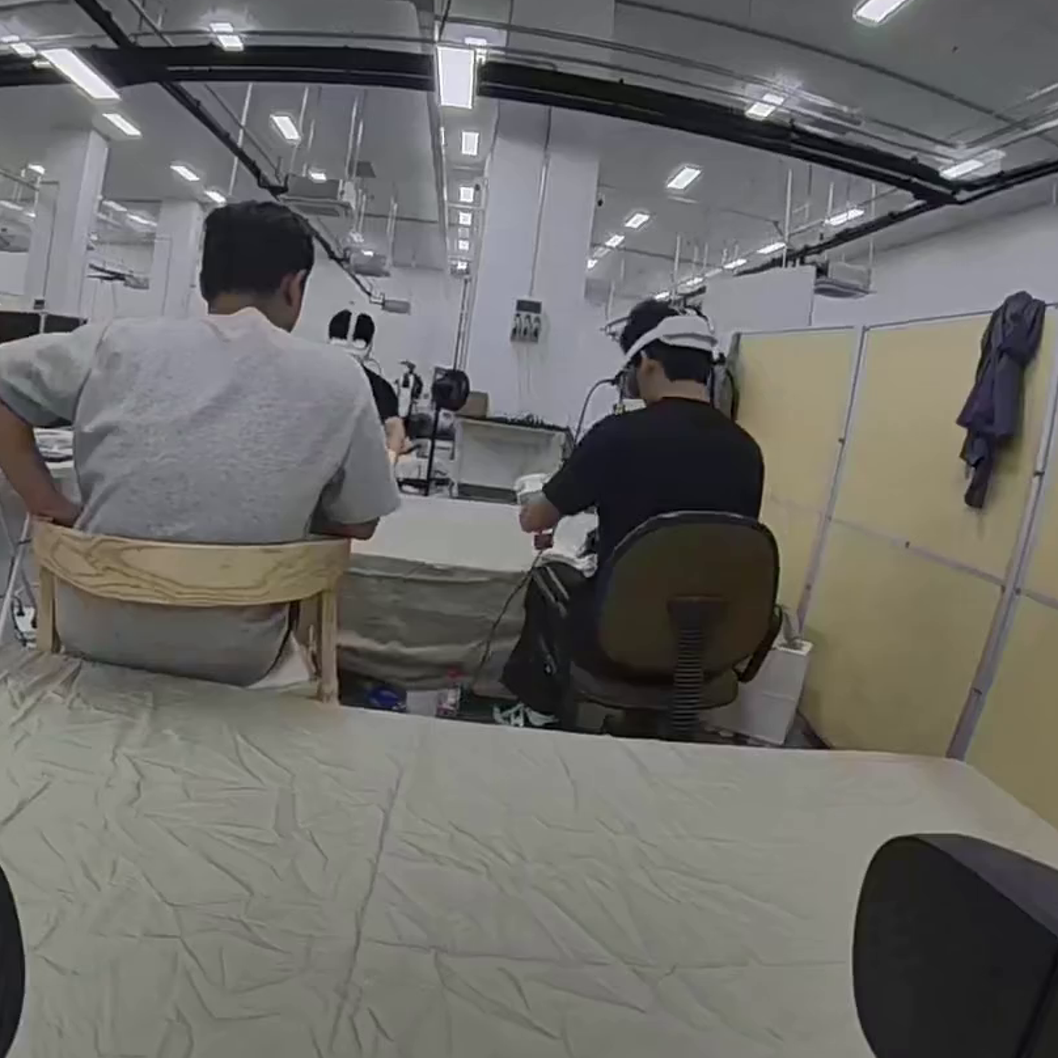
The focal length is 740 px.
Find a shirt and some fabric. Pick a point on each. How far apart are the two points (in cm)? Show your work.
Shirt: pixel (661, 458), depth ≈ 149.2 cm
Fabric: pixel (993, 410), depth ≈ 144.5 cm
Difference in the image plane ≈ 85.2 cm
Depth difference = 149.2 - 144.5 = 4.7 cm
Distance = sqrt(difference in the image plane^2 + depth difference^2) = sqrt(85.2^2 + 4.7^2) = 85.3 cm
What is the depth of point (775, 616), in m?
1.582
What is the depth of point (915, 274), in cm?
785.3
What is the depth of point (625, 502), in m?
1.532
